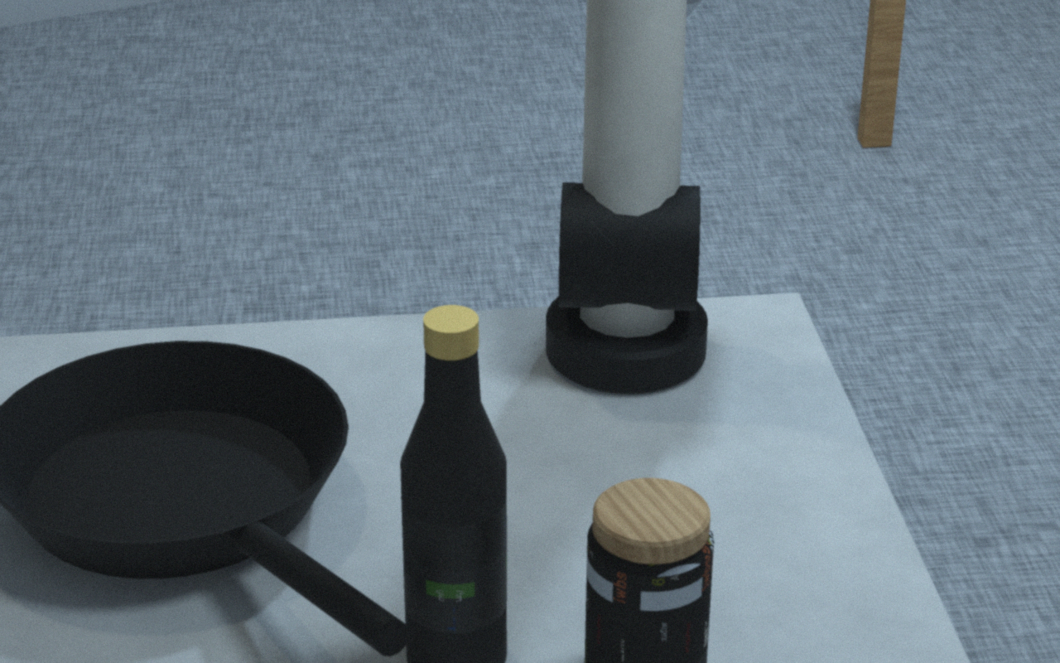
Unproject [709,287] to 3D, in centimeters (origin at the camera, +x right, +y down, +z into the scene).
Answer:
(27.5, -6.7, 324.1)

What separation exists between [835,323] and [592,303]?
170.1 centimetres

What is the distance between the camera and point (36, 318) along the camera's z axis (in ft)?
10.341

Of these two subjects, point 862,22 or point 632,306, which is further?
point 862,22

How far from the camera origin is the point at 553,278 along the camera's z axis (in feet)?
10.716

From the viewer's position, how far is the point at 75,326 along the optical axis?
3.131 metres

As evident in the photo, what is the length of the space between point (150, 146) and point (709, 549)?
2639mm

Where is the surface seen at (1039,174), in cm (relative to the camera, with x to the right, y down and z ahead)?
(86.5, -26.6, 358.5)

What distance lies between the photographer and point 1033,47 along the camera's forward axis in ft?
13.319

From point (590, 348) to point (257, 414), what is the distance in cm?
23.9

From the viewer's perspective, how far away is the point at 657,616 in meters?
1.171

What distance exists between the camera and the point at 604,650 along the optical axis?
1.196 metres

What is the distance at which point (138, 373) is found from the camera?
1.475 meters

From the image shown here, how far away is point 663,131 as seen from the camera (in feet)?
4.802

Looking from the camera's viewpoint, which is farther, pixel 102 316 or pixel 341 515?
pixel 102 316

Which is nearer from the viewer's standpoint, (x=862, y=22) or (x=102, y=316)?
(x=102, y=316)

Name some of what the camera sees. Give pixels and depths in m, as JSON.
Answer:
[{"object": "bottle", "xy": [454, 505], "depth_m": 1.166}]

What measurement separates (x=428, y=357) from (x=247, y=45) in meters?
2.999
